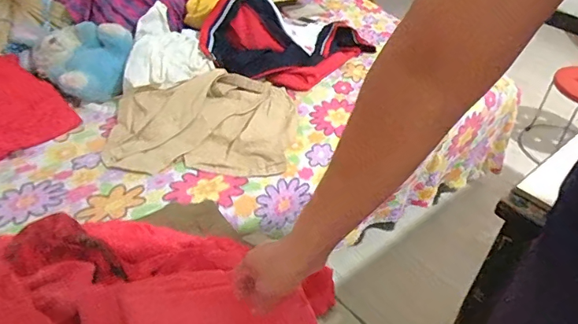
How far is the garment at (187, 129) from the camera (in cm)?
92.6
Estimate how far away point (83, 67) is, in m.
0.944
